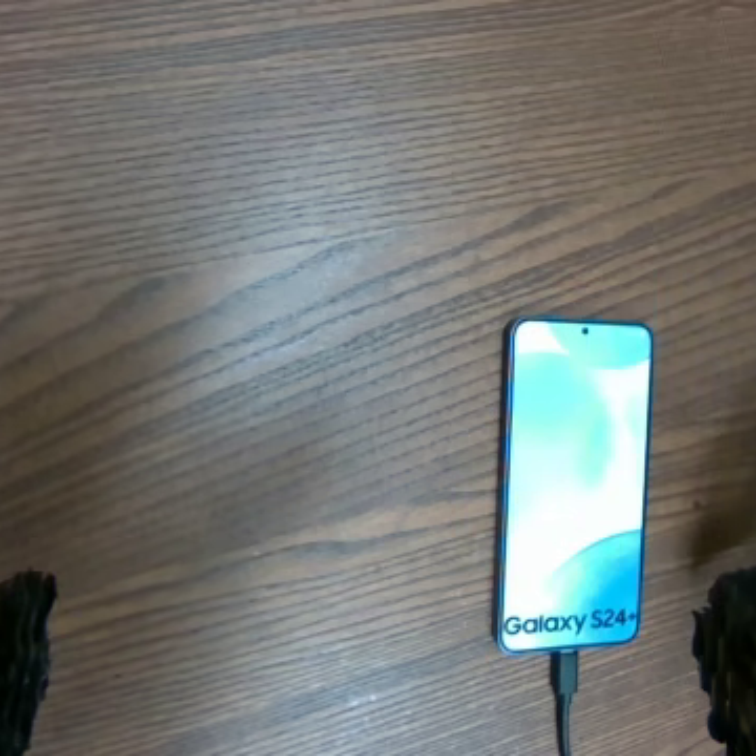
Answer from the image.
Measure the phone at [578, 360] for me, longest side. I need it in mm. A rough figure will do. 157 mm.
Estimate depth: the phone at [578, 360]. I need it in mm. A rough figure will do. 321 mm.
